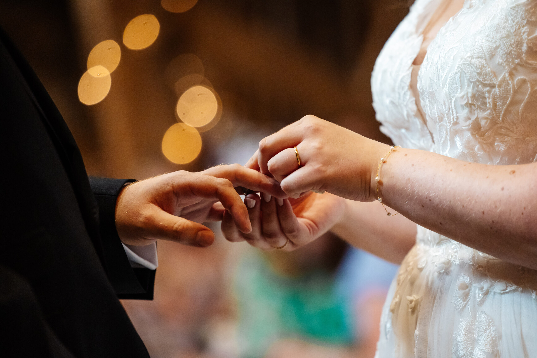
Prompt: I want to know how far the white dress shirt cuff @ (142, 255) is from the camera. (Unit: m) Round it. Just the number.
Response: 0.47

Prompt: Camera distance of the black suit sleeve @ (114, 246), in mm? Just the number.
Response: 418

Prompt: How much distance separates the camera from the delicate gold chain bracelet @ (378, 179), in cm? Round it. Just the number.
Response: 36

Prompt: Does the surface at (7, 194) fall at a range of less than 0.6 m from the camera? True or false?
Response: True

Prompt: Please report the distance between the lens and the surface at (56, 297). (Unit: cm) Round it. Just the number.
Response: 26

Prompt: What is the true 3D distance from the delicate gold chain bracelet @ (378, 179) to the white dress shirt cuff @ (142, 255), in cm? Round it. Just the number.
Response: 29

